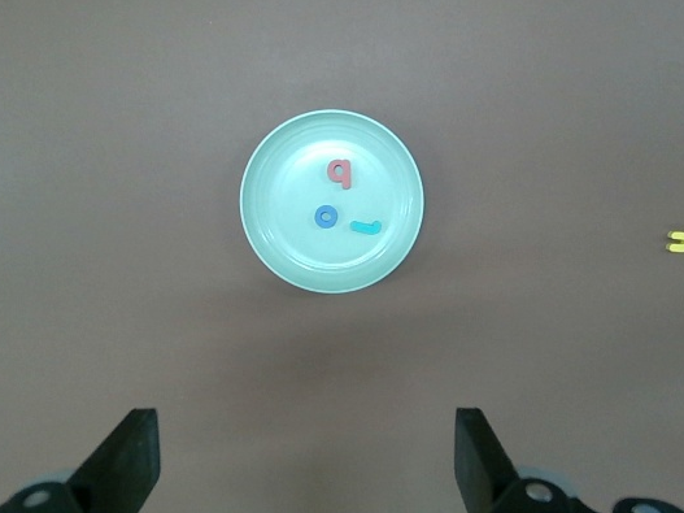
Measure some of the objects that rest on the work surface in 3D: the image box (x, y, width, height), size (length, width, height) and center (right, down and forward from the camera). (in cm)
1. mint green plate: [240, 110, 184, 184]; [19.4, 19.2, 2.3]; [-1.1, -6.0, 55.4] cm

